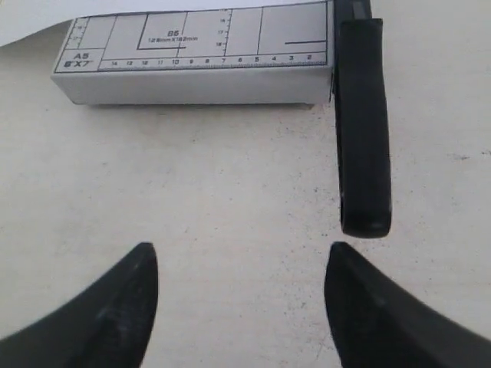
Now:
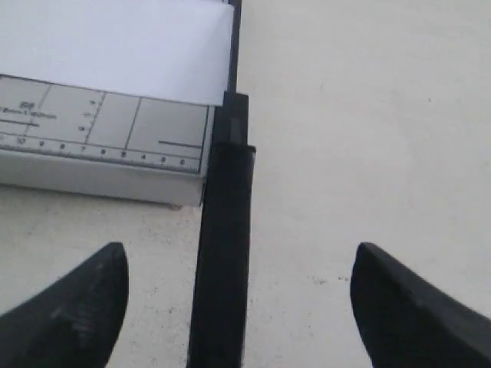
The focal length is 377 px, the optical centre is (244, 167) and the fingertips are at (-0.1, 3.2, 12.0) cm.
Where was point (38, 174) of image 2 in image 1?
[192, 89]
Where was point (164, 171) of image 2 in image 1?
[294, 67]
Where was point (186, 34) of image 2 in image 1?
out of view
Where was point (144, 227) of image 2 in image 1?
[282, 126]
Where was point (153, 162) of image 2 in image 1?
[283, 62]
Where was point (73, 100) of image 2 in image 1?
[207, 21]
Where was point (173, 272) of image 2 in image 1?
[312, 160]
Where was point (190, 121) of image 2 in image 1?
[311, 18]
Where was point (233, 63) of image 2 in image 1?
out of view
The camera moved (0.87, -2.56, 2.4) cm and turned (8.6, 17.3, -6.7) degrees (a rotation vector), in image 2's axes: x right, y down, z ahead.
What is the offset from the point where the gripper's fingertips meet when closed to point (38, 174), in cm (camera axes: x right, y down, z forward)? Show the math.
In image 1: (192, 89)
Lens distortion: small
Without the rotation = (192, 89) rotated by (-8.6, -17.3, 6.7) degrees = (77, 130)
Disparity in y = 130 - 174 = -44 px
Pixels from centre = 130 - 167 = -37 px
Depth = (focal length * move down - pixels from centre * move ahead) / disparity = (377 * (-2.56) - (-37) * 2.4) / (-44) = (-965.12 - (-88.8)) / (-44) = -876.32 / (-44) = 19.9 cm
Right of the camera ≈ -10.7 cm
Down from the camera ≈ 0.3 cm
From the fingertips = (right, down, depth) - fingertips = (-10.7, 0.3, 19.9) - (-0.1, 3.2, 12.0) = (-10.6, -2.9, 7.9) cm
Between the fingers? no
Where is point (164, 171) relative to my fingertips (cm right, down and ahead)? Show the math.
In image 1: (294, 67)
Lens distortion: small
Without the rotation = (294, 67) rotated by (-8.6, -17.3, 6.7) degrees = (187, 125)
Disparity in y = 125 - 171 = -46 px
Pixels from centre = 125 - 167 = -42 px
Depth = (focal length * move down - pixels from centre * move ahead) / disparity = (377 * (-2.56) - (-42) * 2.4) / (-46) = (-965.12 - (-100.8)) / (-46) = -864.32 / (-46) = 18.8 cm
Right of the camera = (x - centre x) * depth / focal length = (164 - 244) * 18.8 / 377 = -4.0 cm
Down from the camera = (y - centre y) * depth / focal length = (171 - 167) * 18.8 / 377 = 0.2 cm
From the fingertips = (right, down, depth) - fingertips = (-4.0, 0.2, 18.8) - (-0.1, 3.2, 12.0) = (-3.9, -3.0, 6.8) cm
Between the fingers? no
